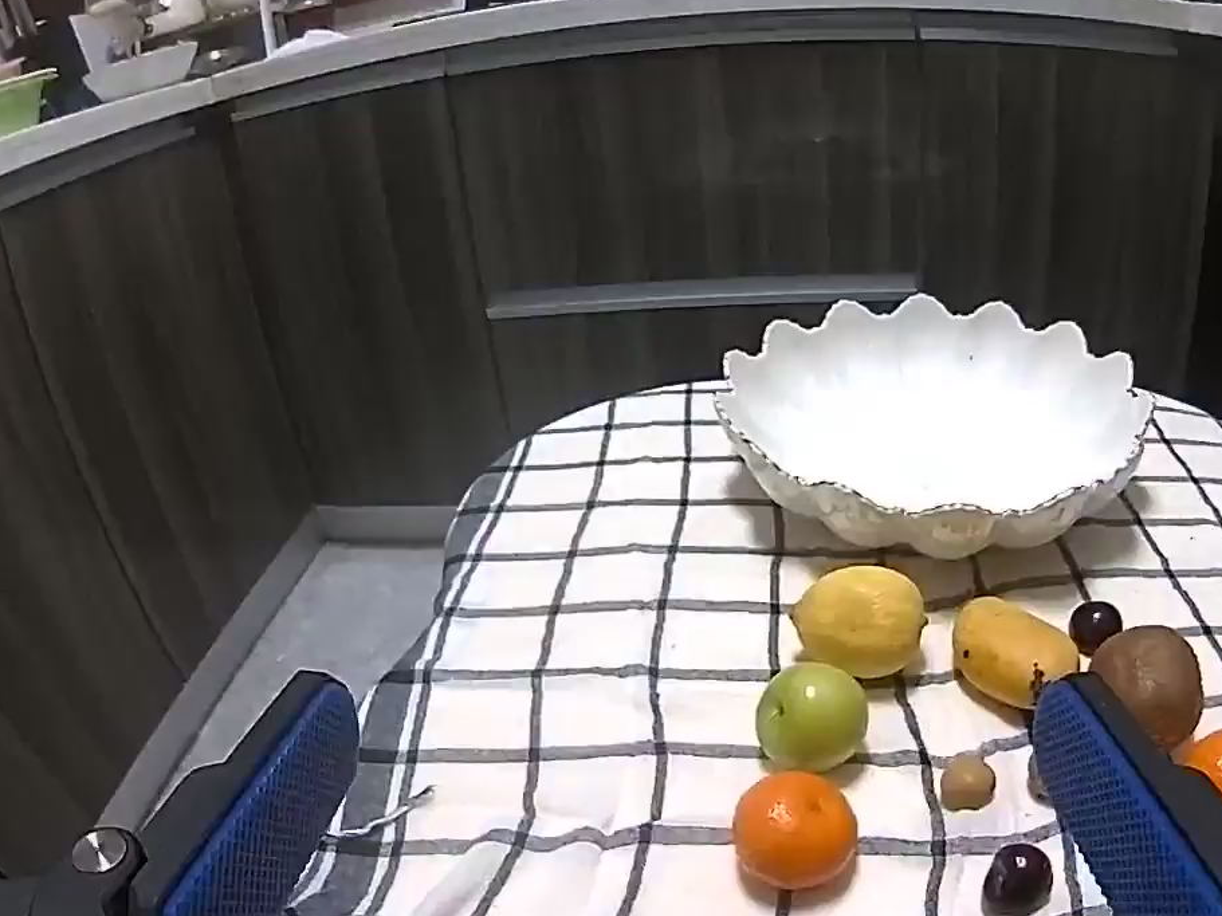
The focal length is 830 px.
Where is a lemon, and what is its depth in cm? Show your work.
Pixel: (859, 621)
Edges: (801, 595), (920, 643)
Size in pixels = sqrt((920 - 801)^2 + (643 - 595)^2) = 128 px
Real size: about 6.1 cm
Depth = focal length * real size / size in pixels = 830 * 6.1 / 128 = 39.6 cm
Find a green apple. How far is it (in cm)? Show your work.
Pixel: (813, 716)
Edges: (756, 712), (868, 720)
Size in pixels = sqrt((868 - 756)^2 + (720 - 712)^2) = 112 px
Real size: about 4.7 cm
Depth = focal length * real size / size in pixels = 830 * 4.7 / 112 = 34.8 cm
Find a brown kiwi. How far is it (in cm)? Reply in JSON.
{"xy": [1150, 679], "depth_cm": 30.5}
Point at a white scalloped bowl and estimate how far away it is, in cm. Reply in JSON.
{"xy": [932, 425], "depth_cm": 59.0}
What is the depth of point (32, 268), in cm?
67.1
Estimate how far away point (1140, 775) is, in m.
0.08
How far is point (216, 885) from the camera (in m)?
0.07
